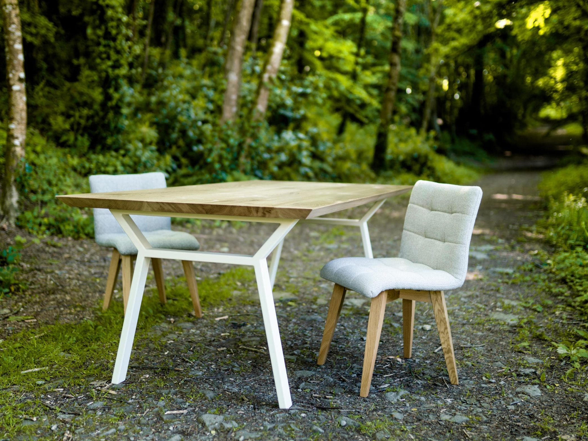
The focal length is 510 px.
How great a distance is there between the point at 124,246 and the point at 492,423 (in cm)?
242

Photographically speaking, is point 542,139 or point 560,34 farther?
point 542,139

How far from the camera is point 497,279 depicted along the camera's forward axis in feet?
15.9

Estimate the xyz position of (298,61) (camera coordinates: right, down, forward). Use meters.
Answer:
(0.14, -4.71, 14.95)

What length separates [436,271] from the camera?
280cm

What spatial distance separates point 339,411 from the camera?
2400 mm

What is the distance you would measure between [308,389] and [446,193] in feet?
4.37

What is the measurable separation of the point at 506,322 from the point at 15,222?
493 centimetres

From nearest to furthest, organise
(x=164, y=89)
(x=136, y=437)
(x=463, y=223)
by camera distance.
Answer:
(x=136, y=437) < (x=463, y=223) < (x=164, y=89)

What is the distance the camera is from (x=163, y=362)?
9.61ft

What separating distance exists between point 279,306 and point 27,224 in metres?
3.16

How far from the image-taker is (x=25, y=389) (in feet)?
8.25

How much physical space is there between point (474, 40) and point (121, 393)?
33.6ft

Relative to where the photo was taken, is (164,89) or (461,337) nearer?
(461,337)

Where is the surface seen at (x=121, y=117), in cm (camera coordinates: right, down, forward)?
(-250, -150, 734)

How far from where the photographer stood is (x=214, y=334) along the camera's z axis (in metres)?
3.43

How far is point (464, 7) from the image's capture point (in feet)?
30.9

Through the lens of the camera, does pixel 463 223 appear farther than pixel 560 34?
No

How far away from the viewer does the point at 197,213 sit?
2.37 m

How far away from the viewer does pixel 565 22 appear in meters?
7.22

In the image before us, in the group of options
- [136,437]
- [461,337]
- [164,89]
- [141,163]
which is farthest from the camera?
[164,89]

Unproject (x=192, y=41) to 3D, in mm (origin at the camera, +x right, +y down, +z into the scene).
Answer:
(-3375, -5943, 16752)

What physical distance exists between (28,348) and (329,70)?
1272cm
